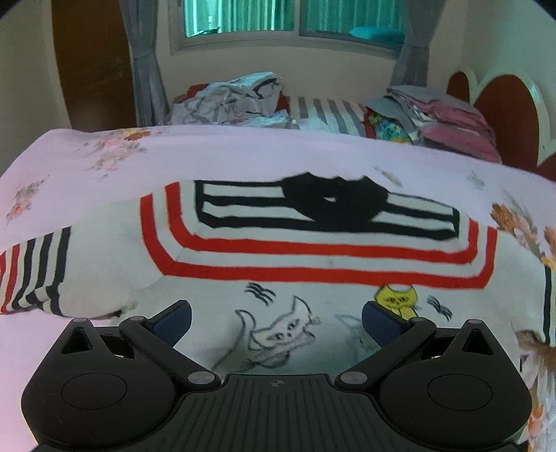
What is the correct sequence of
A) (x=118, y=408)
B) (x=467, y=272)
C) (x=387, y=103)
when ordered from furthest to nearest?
1. (x=387, y=103)
2. (x=467, y=272)
3. (x=118, y=408)

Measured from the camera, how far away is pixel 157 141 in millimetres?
476

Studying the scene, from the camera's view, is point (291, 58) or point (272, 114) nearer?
point (272, 114)

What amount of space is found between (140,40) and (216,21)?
562 mm

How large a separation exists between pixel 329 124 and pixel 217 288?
1274mm

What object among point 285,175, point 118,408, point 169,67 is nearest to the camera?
point 118,408

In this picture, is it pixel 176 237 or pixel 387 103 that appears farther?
pixel 387 103

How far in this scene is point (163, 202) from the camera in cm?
31.7

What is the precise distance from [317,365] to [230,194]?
24.7 cm

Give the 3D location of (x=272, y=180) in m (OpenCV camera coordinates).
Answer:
(-0.014, -0.091, 0.383)

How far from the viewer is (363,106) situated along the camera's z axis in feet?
5.16

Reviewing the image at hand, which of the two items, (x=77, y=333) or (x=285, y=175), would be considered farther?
(x=285, y=175)

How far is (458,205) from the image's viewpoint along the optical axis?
0.37m

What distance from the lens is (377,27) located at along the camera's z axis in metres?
1.33

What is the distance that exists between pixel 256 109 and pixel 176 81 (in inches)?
33.47

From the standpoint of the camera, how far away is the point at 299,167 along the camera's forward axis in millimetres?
412

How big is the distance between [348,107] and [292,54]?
0.54 m

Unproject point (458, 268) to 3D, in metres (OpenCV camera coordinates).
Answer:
(0.220, 0.034, 0.268)

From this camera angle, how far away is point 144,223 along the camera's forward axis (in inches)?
11.60

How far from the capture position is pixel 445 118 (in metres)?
0.83

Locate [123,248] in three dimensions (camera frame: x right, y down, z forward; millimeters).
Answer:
(-189, 8, 270)

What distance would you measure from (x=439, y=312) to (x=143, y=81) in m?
2.00

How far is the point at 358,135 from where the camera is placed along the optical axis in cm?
121.9
